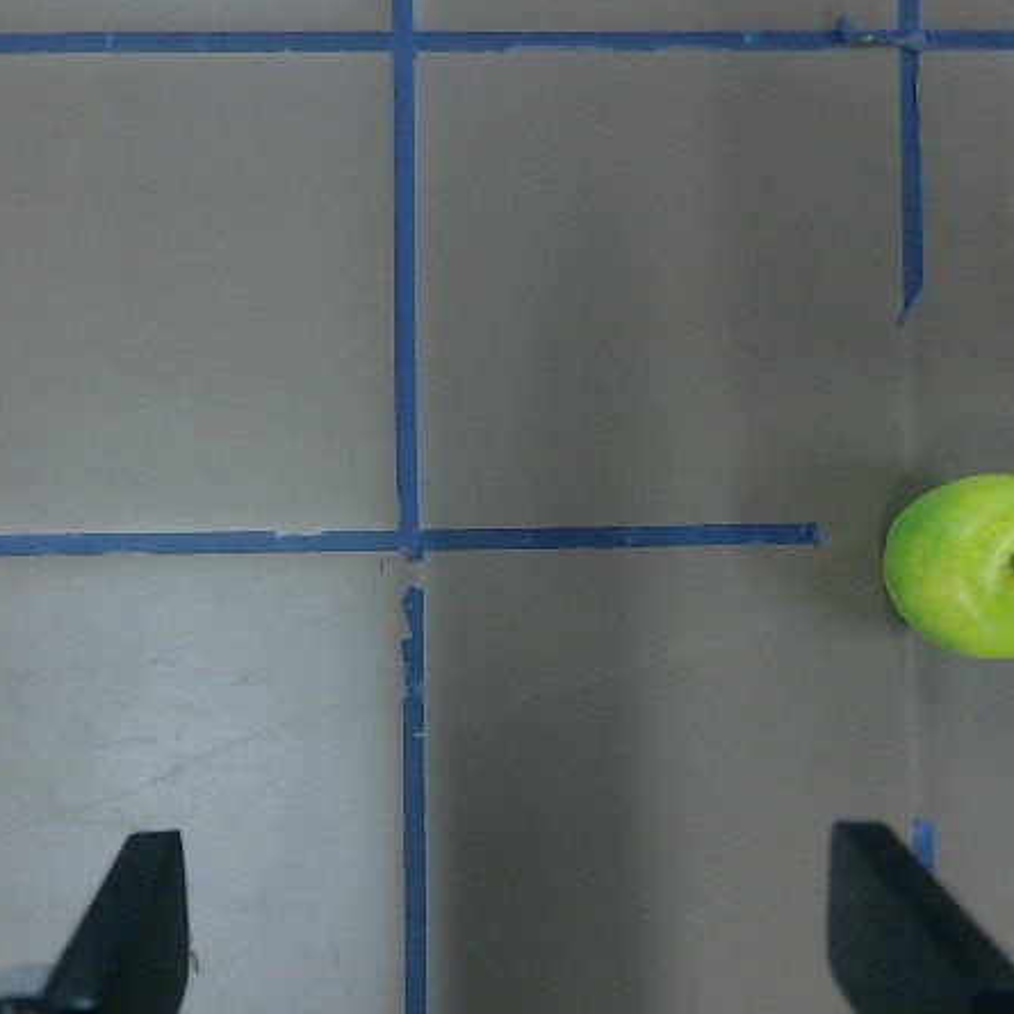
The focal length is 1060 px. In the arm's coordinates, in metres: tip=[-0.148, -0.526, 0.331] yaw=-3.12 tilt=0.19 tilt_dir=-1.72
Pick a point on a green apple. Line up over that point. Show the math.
Green apple: at (992, 559)
Spot straight below the gripper: (430, 646)
Offset right in the image ~ 0.232 m
Offset up in the image ~ 0.036 m
Image right, in the arm's axes = (cos(yaw), sin(yaw)) = (cos(-3.12), sin(-3.12)) = (-1.000, -0.022)
Image up, in the arm's axes = (-sin(yaw), cos(yaw)) = (0.022, -1.000)
Move = offset right * image right + offset up * image up = 0.232 * (-1.000, -0.022) + 0.036 * (0.022, -1.000) = (-0.231, -0.041) m
New position = tip + move = (-0.148, -0.526) + (-0.231, -0.041) = (-0.379, -0.567) m
Length of the move = sqrt((-0.231)**2 + (-0.041)**2) = 0.235 m
Lined up before the move (within 0.02 m)? 0.235 >= 0.02, so no
